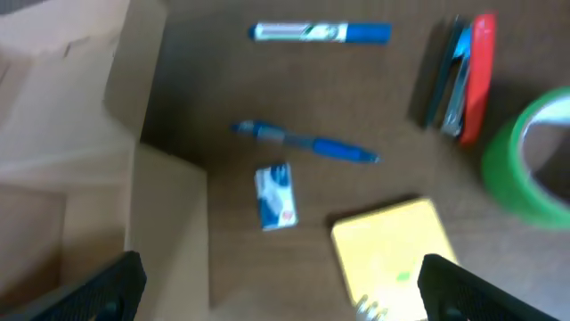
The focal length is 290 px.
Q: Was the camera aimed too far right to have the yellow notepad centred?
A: no
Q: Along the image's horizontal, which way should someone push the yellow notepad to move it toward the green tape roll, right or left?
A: right
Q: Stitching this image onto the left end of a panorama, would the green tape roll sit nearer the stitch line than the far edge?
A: yes
